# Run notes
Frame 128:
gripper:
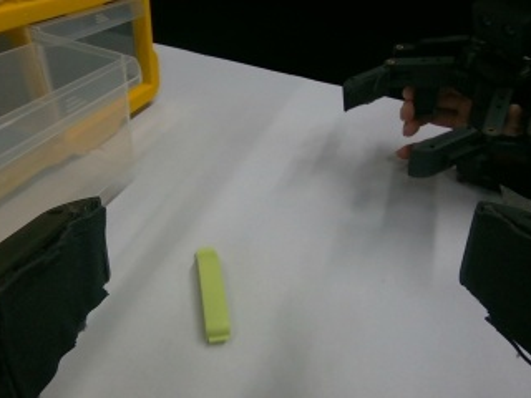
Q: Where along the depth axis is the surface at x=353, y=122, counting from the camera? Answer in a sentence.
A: From where the picture was taken, the surface at x=353, y=122 is about 409 millimetres away.
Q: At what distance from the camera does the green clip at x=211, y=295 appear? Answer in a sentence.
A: Measured from the camera, the green clip at x=211, y=295 is 203 millimetres away.
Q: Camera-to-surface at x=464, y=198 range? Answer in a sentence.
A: The camera is separated from the surface at x=464, y=198 by 324 millimetres.
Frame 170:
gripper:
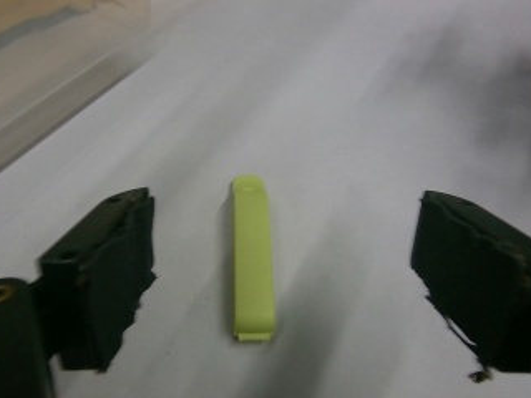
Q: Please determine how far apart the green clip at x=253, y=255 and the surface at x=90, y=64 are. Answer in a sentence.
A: From the green clip at x=253, y=255 to the surface at x=90, y=64 it is 137 millimetres.
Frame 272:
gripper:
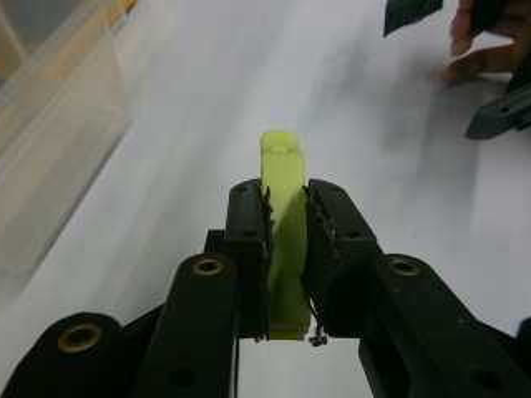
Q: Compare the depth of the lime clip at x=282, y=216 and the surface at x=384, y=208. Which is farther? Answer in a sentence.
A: Of the lime clip at x=282, y=216 and the surface at x=384, y=208, the more distant from the viewpoint is the surface at x=384, y=208.
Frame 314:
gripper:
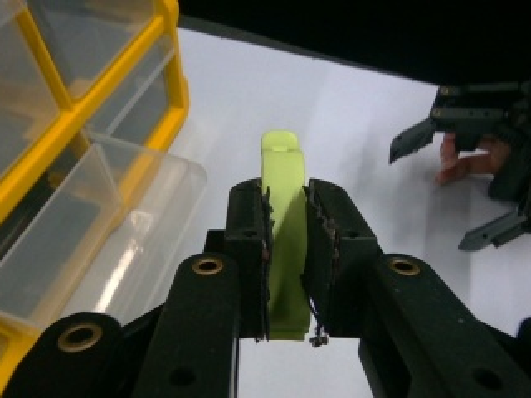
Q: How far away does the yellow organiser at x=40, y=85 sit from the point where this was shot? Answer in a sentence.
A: The distance from the camera to the yellow organiser at x=40, y=85 is 191 millimetres.
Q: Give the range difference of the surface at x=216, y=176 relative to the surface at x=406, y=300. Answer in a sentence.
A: Along the optical axis, the surface at x=216, y=176 lies beyond the surface at x=406, y=300 by 286 millimetres.
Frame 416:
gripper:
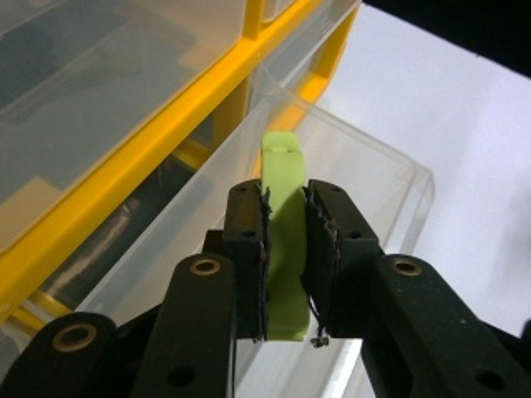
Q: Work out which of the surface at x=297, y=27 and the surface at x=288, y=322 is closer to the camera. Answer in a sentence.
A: In the comparison between the surface at x=297, y=27 and the surface at x=288, y=322, the closer to the camera is the surface at x=288, y=322.
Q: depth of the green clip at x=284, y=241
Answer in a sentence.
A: Along the camera's viewing axis, the green clip at x=284, y=241 is 95 millimetres out.
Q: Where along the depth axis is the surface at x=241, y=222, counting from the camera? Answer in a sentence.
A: The z-distance from the camera to the surface at x=241, y=222 is 81 millimetres.
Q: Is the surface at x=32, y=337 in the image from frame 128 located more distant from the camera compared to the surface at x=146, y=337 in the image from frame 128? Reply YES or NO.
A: NO.
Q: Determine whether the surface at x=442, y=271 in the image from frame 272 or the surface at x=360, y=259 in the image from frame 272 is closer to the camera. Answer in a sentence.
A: Of the surface at x=442, y=271 in the image from frame 272 and the surface at x=360, y=259 in the image from frame 272, nearest the camera position is the surface at x=360, y=259 in the image from frame 272.
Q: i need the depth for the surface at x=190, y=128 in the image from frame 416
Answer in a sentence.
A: The surface at x=190, y=128 in the image from frame 416 sits 123 millimetres from the camera.
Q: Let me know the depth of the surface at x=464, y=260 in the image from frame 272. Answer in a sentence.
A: The scene depth at the surface at x=464, y=260 in the image from frame 272 is 226 millimetres.
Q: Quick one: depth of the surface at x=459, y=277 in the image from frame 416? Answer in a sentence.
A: From where the picture was taken, the surface at x=459, y=277 in the image from frame 416 is about 241 millimetres away.
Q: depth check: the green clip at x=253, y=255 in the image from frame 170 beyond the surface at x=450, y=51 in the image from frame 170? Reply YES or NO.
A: NO.
